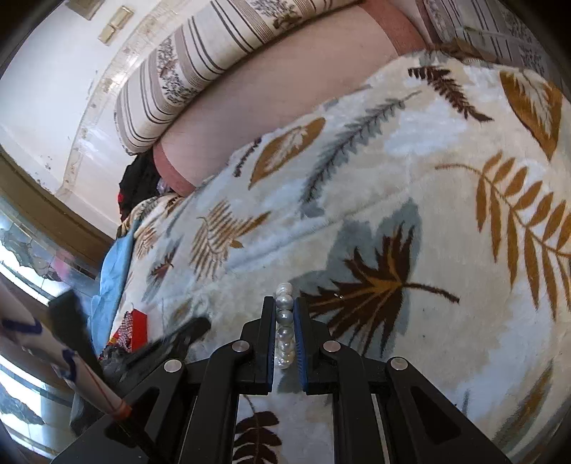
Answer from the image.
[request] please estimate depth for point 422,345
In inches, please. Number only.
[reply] 4.1
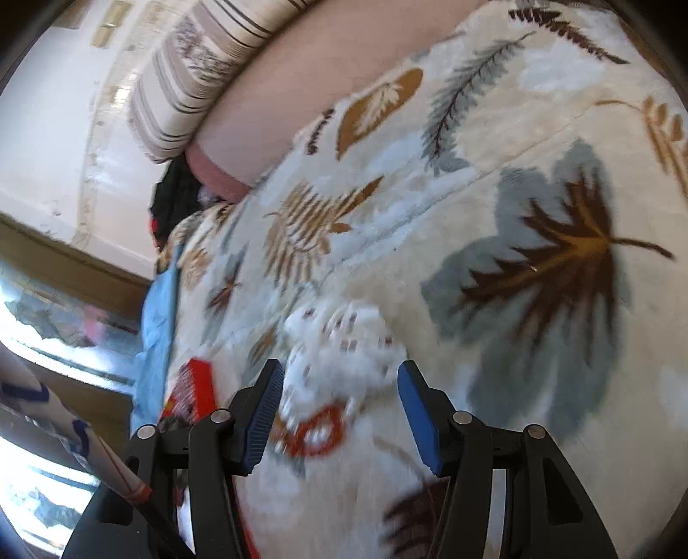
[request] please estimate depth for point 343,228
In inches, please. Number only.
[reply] 8.2
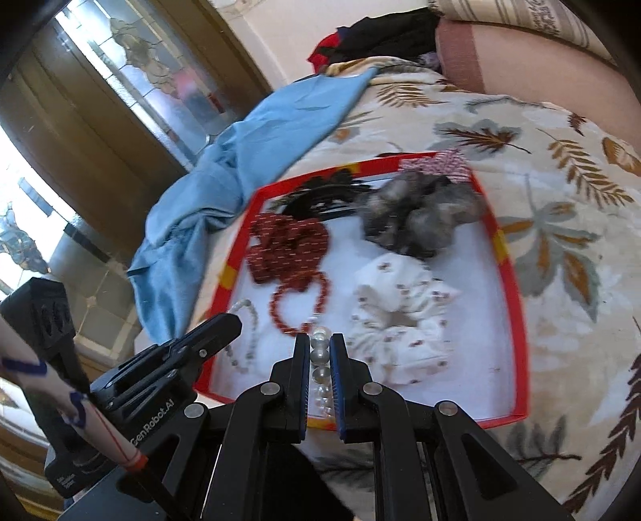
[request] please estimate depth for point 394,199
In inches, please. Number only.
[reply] 7.2
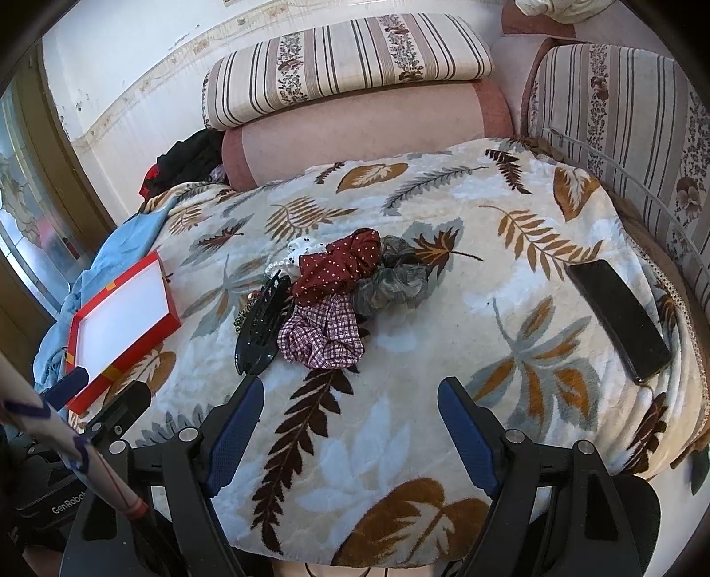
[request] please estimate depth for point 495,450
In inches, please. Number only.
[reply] 2.6
